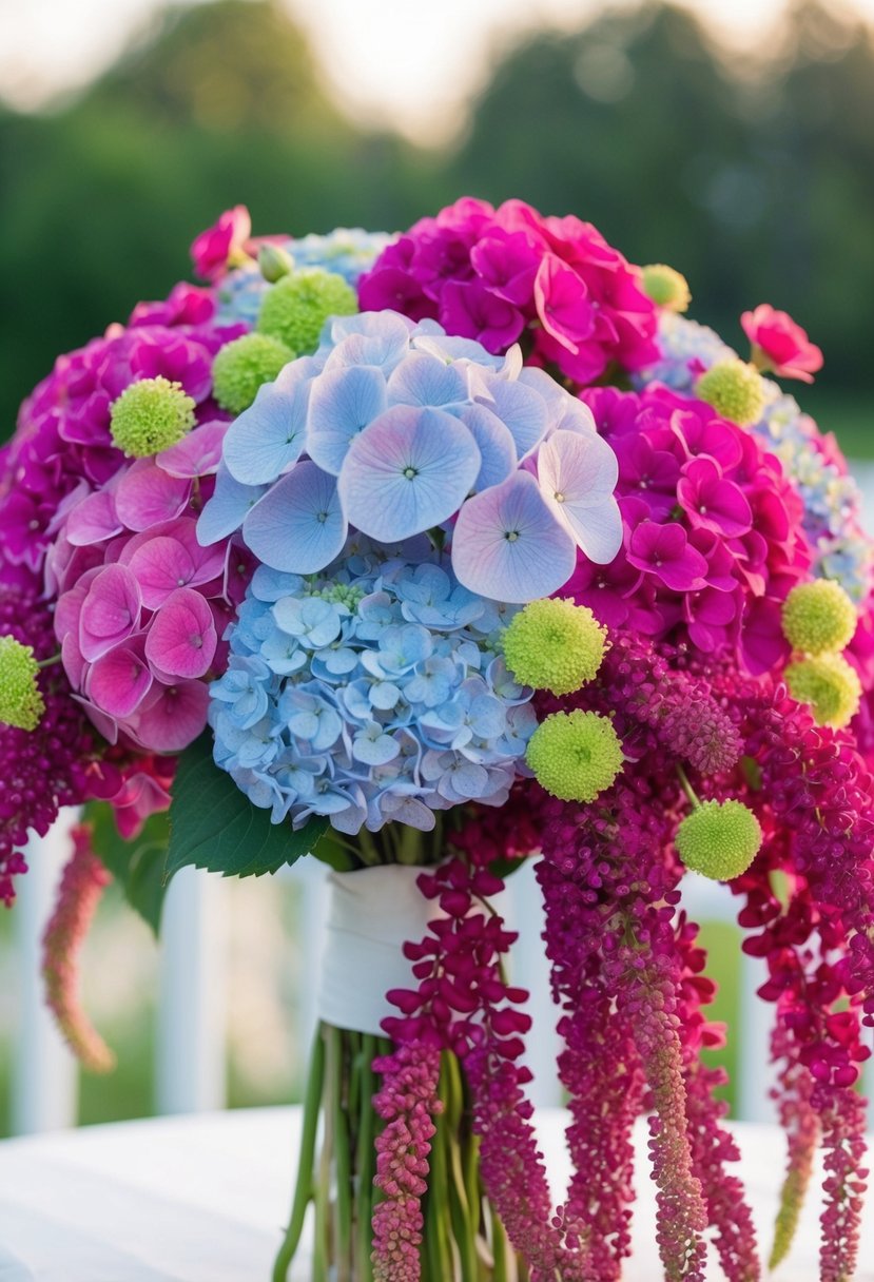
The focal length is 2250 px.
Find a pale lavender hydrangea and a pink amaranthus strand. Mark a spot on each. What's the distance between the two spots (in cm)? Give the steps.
Pale lavender hydrangea: at (420, 462), depth ≈ 87.1 cm
Pink amaranthus strand: at (796, 1139), depth ≈ 100.9 cm
Gap in the image plane ≈ 33.7 cm
Depth gap = 100.9 − 87.1 = 13.8 cm
Total distance = √(gap in the image plane² + depth gap²) = √(33.7² + 13.8²) = 36.4 cm
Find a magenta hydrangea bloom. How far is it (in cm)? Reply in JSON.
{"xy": [521, 287], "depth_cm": 94.2}
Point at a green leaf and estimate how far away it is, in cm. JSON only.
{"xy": [227, 823], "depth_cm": 90.3}
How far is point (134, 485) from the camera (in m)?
0.922
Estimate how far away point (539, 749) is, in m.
0.859
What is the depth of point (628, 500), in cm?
89.7
